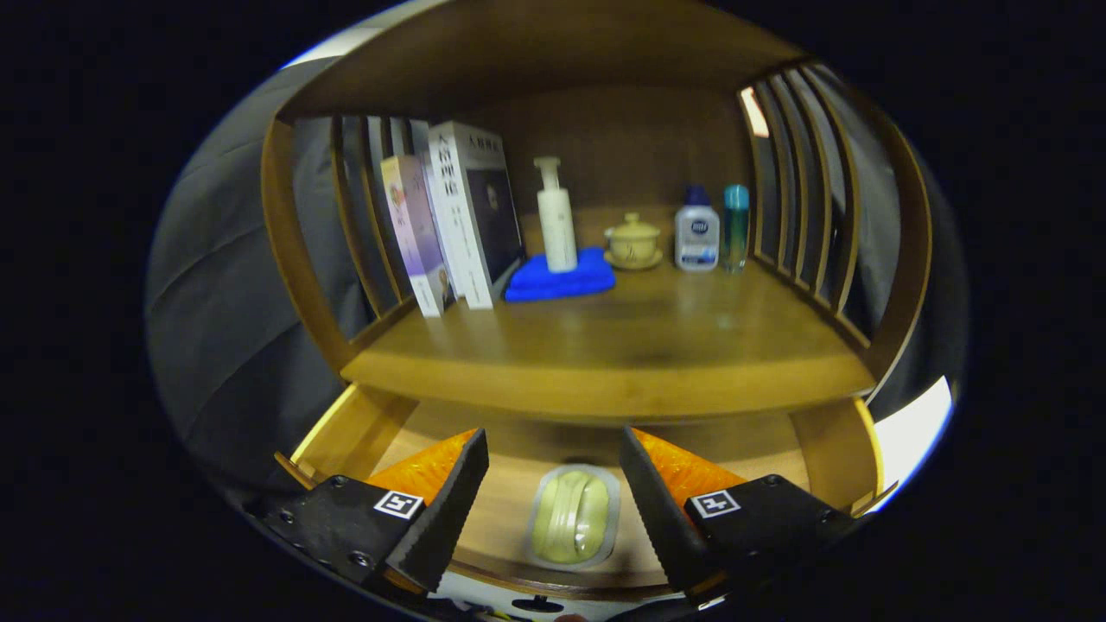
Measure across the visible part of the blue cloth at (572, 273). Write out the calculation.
True span ~ 12.7 cm
Opposite edges: (509, 282), (611, 268)
Span in the image = sqrt((611 - 509)**2 + (282 - 268)**2) = 103 px
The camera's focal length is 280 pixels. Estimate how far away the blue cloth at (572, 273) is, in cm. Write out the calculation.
Distance from the camera = focal length * true span / span in the image = 280 * 12.7 / 103 = 34.5 cm
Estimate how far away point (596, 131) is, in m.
0.347
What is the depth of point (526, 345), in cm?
25.7
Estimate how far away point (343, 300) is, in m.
0.655
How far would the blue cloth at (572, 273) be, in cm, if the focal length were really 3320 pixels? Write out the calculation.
Distance from the camera = focal length * true span / span in the image = 3320 * 12.7 / 103 = 409.4 cm
